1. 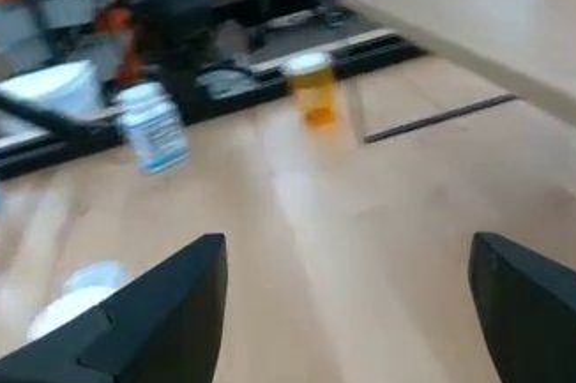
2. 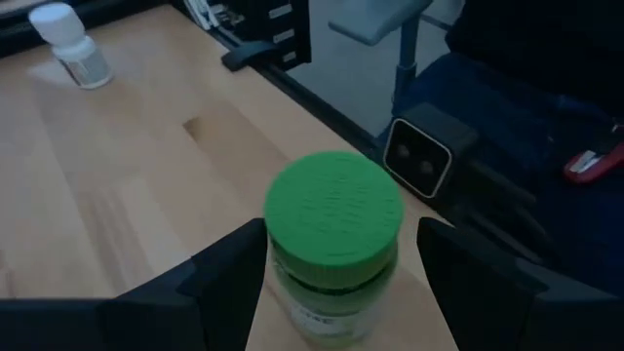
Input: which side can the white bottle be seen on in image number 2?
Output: left
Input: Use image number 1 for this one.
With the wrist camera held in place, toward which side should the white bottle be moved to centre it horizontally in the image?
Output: right
